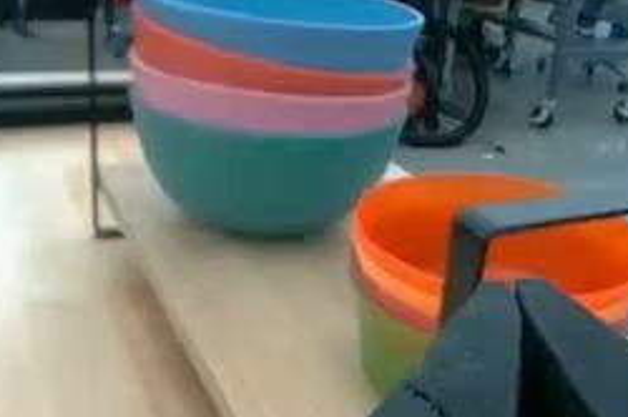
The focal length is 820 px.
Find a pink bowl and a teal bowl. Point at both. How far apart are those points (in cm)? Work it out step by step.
Pink bowl: pixel (227, 106), depth ≈ 37.7 cm
Teal bowl: pixel (265, 184), depth ≈ 39.6 cm
Difference across the image ≈ 3.9 cm
Depth difference = 39.6 − 37.7 = 1.9 cm
Total distance = √(difference across the image² + depth difference²) = √(3.9² + 1.9²) = 4.3 cm
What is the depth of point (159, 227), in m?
0.443
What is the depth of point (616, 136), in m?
3.737
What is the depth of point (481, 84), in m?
3.643
